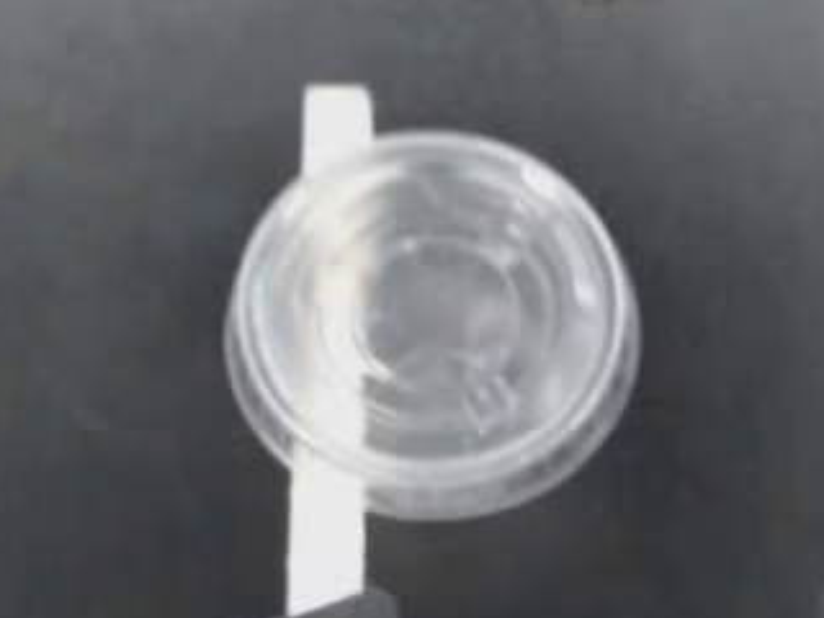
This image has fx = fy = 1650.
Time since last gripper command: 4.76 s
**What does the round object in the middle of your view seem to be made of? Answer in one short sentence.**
It seems to be made of clear plastic.

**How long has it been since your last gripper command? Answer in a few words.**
4.76 s

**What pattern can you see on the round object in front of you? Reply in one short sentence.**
It shows concentric circular rings.

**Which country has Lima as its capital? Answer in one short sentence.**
Lima is the capital of Peru.

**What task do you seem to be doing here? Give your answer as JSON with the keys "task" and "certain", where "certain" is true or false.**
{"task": "handling or picking up a small round container or lid", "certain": false}

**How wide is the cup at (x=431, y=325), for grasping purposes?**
52 mm.

